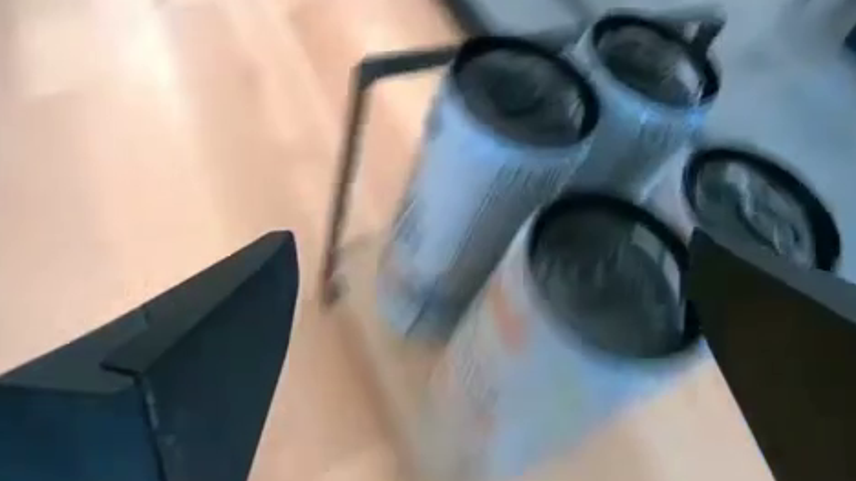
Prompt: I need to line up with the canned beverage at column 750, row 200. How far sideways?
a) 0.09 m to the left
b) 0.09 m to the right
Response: b

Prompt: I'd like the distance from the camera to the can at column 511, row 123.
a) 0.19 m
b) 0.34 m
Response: a

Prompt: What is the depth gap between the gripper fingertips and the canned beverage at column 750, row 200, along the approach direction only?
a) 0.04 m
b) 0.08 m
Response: b

